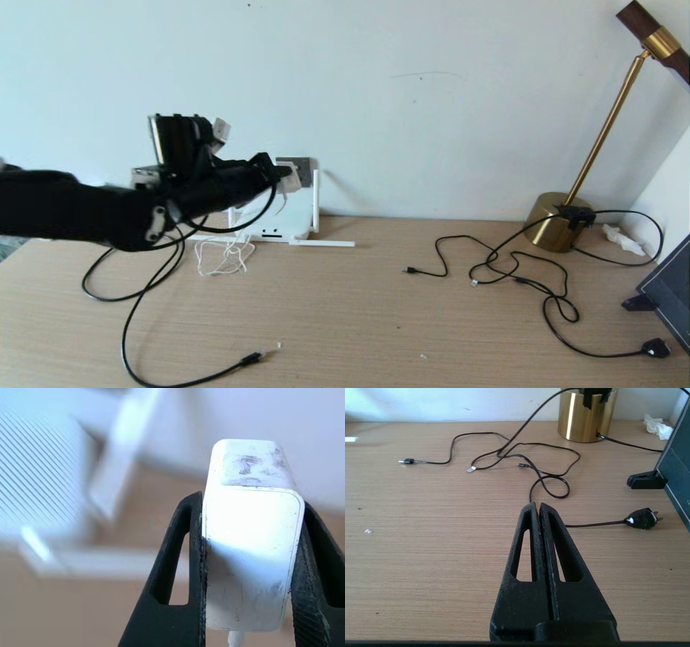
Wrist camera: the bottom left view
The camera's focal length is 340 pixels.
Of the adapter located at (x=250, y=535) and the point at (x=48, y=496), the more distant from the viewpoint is the point at (x=48, y=496).
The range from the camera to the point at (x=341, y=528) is 0.634 meters.
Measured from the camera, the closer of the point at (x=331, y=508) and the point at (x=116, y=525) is the point at (x=116, y=525).
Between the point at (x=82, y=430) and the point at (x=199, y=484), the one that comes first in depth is the point at (x=82, y=430).
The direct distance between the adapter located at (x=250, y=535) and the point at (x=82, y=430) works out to 0.304 meters.
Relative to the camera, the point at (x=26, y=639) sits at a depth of 0.306 meters.
